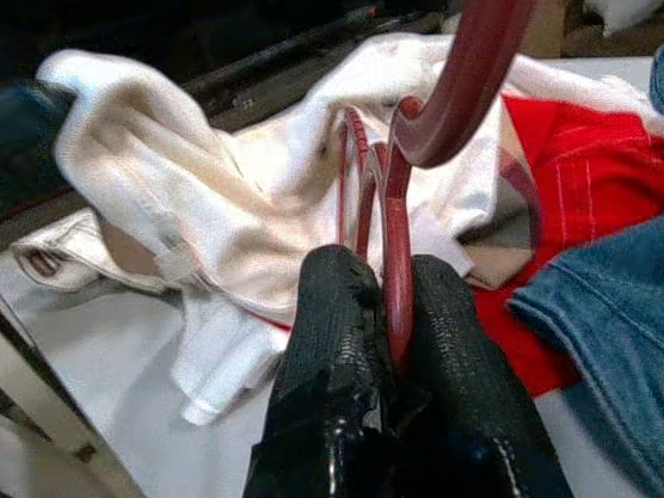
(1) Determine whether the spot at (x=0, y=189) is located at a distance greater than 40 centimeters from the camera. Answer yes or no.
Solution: No
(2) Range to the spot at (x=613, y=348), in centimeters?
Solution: 19.8 centimeters
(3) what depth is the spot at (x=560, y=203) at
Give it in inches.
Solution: 10.5 inches
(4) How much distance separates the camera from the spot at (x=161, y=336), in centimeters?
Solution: 38.0 centimeters
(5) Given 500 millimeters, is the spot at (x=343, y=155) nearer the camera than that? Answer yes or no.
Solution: Yes
